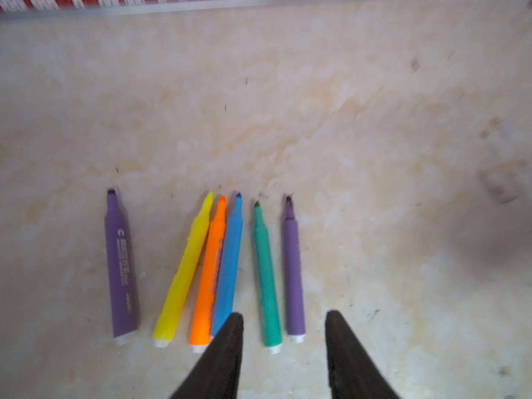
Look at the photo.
### How far must the arm move sideways so the gripper is aligned with the blue pen near (224, 295)? (in metres) Count right as positive.
-0.048

### I need the approach-axis distance from the fingertips to the blue pen near (224, 295). (in metres)
0.070

### What side-to-side motion aligns the claw with the purple pen near (291, 234)? (in metres) Positive means right.
0.008

### Give the depth of the purple pen near (291, 234) relative to the camera. (in metres)
0.214

